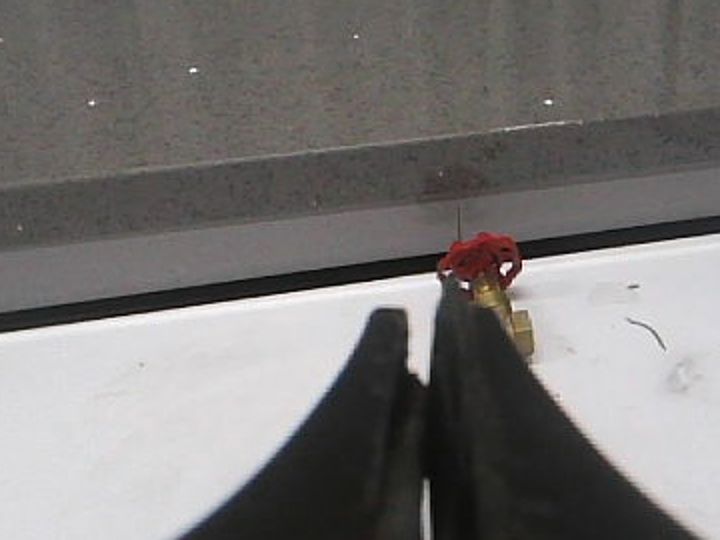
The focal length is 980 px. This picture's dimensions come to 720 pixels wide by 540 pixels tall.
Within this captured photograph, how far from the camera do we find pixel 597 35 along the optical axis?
2.314 feet

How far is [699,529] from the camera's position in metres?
0.441

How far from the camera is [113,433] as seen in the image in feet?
1.751

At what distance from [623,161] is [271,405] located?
25.8 cm

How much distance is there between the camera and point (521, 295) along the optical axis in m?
0.600

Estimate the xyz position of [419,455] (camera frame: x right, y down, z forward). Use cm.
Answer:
(0.6, 1.9, 10.4)

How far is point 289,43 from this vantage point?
74.1 centimetres

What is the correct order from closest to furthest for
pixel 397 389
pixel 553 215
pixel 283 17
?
pixel 397 389, pixel 553 215, pixel 283 17

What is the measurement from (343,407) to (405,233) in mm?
523

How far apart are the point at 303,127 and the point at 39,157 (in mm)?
157

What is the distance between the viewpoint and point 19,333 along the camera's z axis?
0.617 m

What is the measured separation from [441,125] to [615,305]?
151mm

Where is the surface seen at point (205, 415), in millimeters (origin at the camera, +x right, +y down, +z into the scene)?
(-81, 75, 538)

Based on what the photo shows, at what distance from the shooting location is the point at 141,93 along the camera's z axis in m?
0.678

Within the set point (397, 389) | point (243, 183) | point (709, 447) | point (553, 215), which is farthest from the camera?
point (553, 215)

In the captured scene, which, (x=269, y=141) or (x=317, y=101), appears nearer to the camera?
(x=269, y=141)

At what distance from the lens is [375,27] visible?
0.757 meters

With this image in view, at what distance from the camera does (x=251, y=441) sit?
0.517m

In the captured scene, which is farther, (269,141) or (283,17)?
(283,17)

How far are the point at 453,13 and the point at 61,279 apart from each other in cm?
36.8

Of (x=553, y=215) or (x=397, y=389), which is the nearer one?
(x=397, y=389)

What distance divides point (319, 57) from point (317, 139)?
0.141m

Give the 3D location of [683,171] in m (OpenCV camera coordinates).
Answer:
(0.205, -0.062, 0.607)
